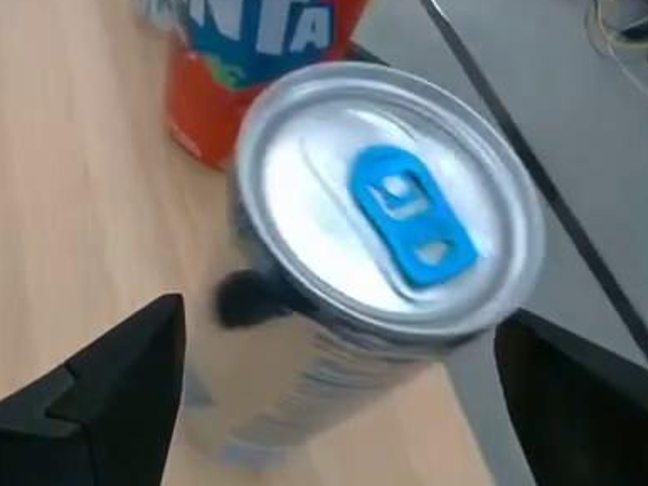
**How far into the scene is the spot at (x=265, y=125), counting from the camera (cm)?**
Roughly 9.1 cm from the viewpoint.

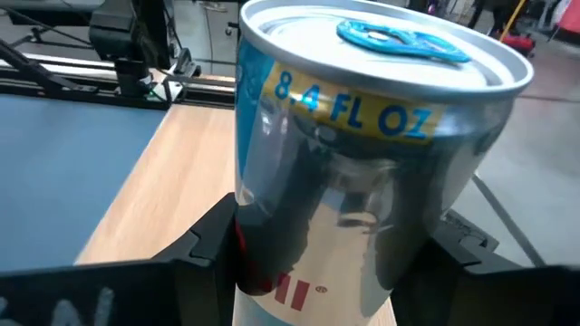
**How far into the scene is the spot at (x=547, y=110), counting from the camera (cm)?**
Roughly 289.6 cm from the viewpoint.

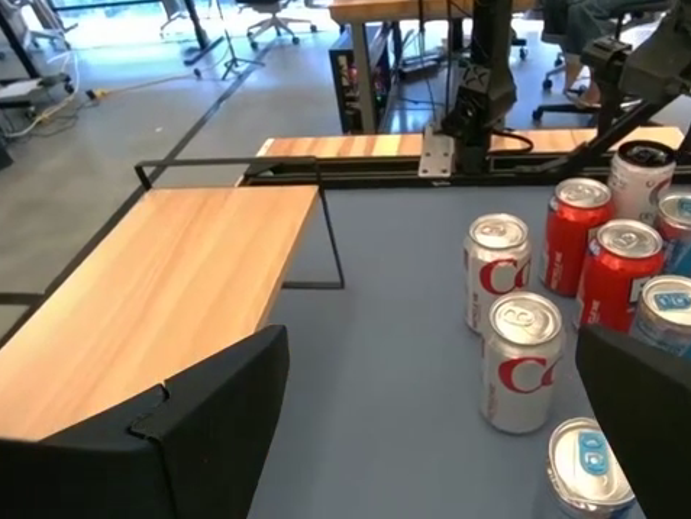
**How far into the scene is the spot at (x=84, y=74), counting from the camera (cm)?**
Roughly 422.4 cm from the viewpoint.

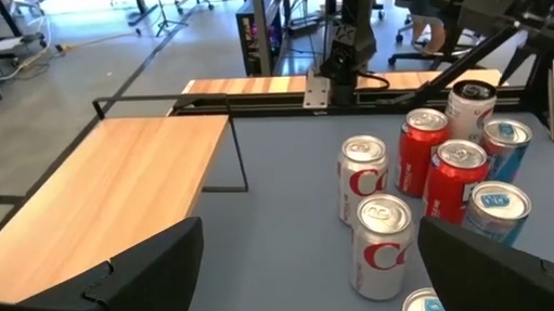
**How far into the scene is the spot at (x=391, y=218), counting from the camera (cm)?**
Roughly 35.5 cm from the viewpoint.

